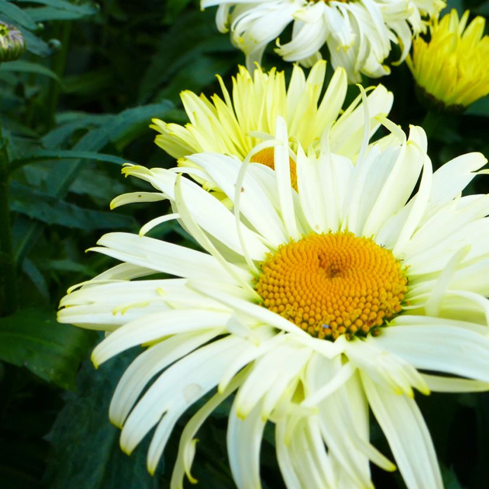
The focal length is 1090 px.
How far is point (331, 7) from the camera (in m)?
0.29
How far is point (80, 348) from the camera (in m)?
0.23
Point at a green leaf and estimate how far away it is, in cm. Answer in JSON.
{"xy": [89, 145], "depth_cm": 26.0}
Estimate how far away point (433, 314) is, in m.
0.18
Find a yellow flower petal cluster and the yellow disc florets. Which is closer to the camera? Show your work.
Yellow flower petal cluster: pixel (263, 108), depth ≈ 23.7 cm
Yellow disc florets: pixel (333, 284), depth ≈ 19.6 cm
Depths: 19.6 < 23.7
Closer: yellow disc florets
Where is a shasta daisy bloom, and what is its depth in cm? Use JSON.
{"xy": [324, 312], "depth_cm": 19.0}
